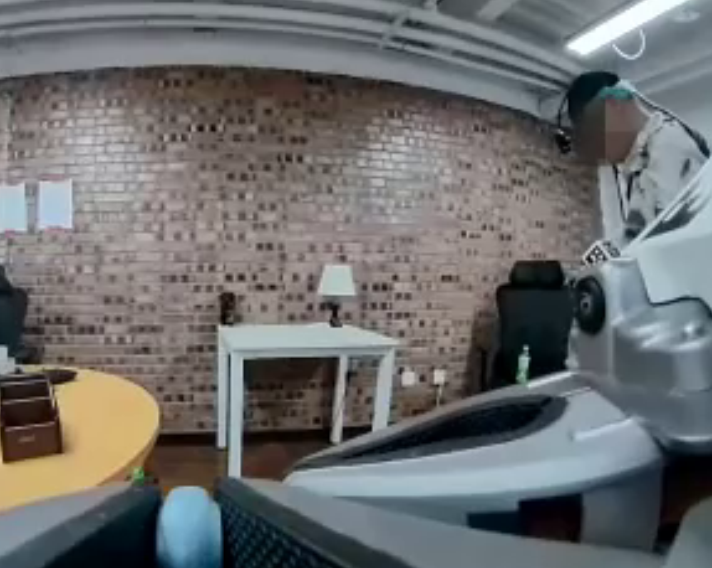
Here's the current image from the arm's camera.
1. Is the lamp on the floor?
No, the lamp is standing on a white table.
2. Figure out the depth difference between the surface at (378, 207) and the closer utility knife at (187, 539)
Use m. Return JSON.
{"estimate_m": 2.52}
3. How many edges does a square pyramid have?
Eight edges
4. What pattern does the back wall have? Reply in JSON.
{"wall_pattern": "brick"}
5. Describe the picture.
A room with a brick wall, a white table holding a lamp, a round yellow table, black chairs and a person at the right, seen past grey and white robot parts.
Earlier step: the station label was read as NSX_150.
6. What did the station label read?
NSX_150
